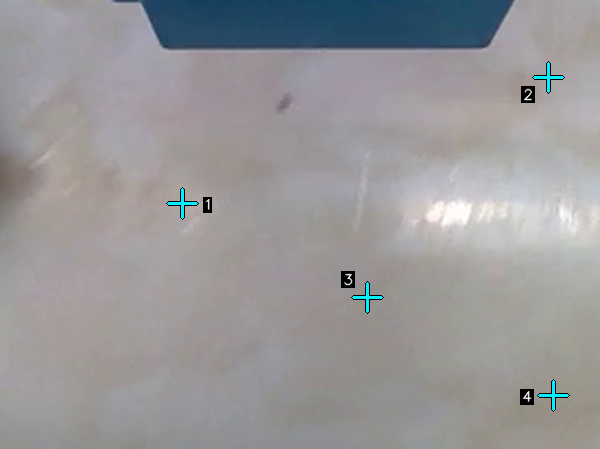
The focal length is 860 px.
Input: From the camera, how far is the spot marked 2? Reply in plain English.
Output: I'd estimate 6.0 inches.
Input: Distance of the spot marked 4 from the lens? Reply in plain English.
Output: The spot marked 4 sits about 5.9 inches away.
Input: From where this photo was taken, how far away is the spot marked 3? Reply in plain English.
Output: About 6.0 inches from the camera.
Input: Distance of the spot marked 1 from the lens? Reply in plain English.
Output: I'd say 6.0 inches.
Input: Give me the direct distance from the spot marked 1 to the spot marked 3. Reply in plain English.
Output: approx 1.4 inches
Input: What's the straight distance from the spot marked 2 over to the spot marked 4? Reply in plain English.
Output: I'd say 2.2 inches.
